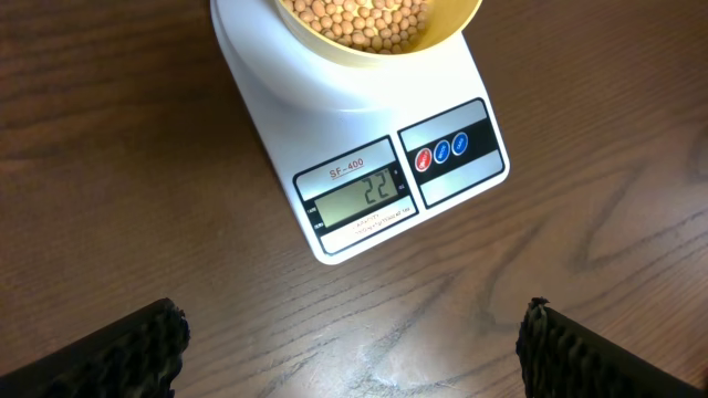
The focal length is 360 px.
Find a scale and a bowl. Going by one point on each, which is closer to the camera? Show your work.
Scale: at (382, 136), depth ≈ 22.8 cm
Bowl: at (448, 27), depth ≈ 18.1 cm
Depths: 18.1 < 22.8
Closer: bowl
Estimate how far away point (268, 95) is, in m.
0.212
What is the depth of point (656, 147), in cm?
30.6
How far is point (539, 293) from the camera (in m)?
0.274
